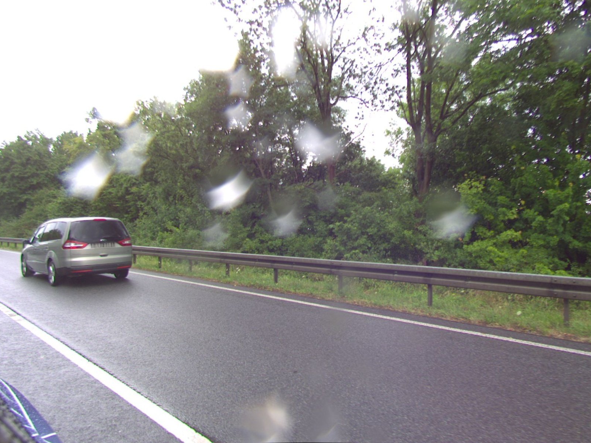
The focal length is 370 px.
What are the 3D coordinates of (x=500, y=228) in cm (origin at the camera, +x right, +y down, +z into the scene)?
(496, 17, 874)

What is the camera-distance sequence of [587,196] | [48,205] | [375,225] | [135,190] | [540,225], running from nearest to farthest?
[587,196] < [540,225] < [375,225] < [135,190] < [48,205]

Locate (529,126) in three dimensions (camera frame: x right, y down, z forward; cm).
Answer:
(576, -228, 885)

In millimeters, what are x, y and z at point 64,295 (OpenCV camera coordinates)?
(-5007, 1568, 8238)

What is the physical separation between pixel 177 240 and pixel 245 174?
3.90 m

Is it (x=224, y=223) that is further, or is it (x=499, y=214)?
(x=224, y=223)

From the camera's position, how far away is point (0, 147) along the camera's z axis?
39.9 meters

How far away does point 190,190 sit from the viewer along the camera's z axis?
62.7 feet

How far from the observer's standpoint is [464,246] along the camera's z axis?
9.66 m

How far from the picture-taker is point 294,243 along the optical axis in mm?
13099

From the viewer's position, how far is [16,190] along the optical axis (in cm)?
3859

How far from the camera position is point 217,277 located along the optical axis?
402 inches

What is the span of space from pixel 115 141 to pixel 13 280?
17.2 metres

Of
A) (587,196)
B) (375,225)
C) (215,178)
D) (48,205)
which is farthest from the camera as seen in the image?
(48,205)

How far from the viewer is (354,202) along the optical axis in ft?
40.5

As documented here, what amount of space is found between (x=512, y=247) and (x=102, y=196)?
25.9m

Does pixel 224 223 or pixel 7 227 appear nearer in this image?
pixel 224 223

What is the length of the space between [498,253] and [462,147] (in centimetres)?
518

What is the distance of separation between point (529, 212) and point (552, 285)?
3264mm

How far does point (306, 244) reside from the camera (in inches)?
465

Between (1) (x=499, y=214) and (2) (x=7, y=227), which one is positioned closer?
(1) (x=499, y=214)

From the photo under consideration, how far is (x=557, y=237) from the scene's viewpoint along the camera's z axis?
7121mm

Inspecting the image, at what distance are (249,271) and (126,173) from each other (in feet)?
53.0
